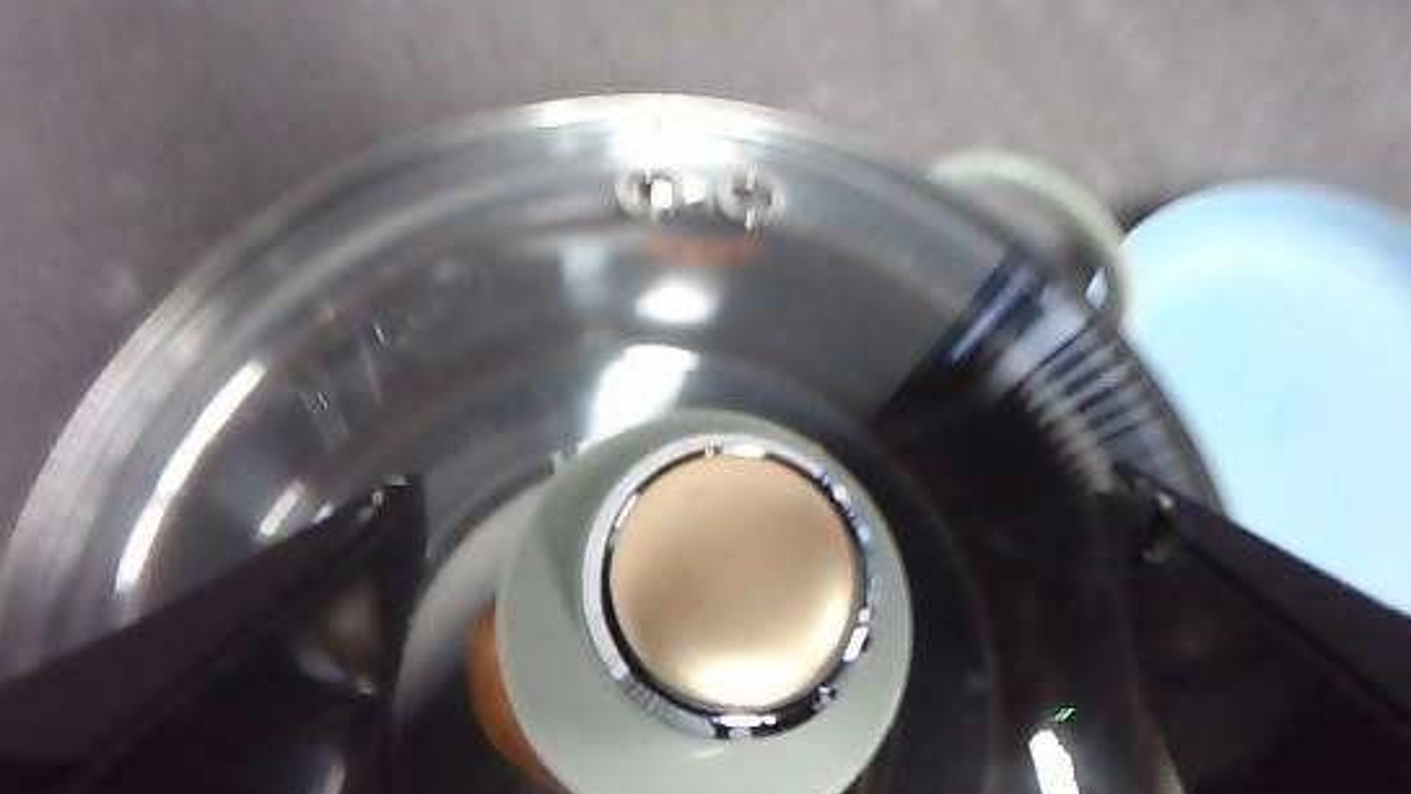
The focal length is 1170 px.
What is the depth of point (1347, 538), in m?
0.41
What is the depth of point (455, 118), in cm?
42.6
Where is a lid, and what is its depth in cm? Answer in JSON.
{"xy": [730, 442], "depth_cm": 18.8}
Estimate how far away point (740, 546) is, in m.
0.18
